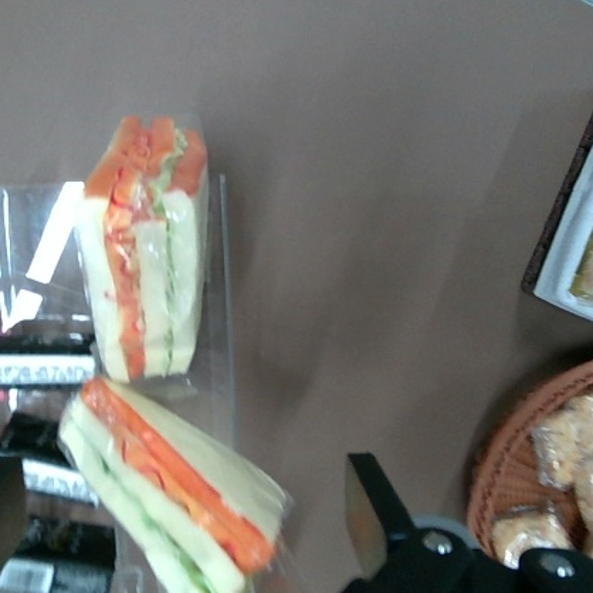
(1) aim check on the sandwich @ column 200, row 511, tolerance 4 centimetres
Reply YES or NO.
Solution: NO
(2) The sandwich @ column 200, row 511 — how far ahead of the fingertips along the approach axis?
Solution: That'd be 9.7 centimetres.
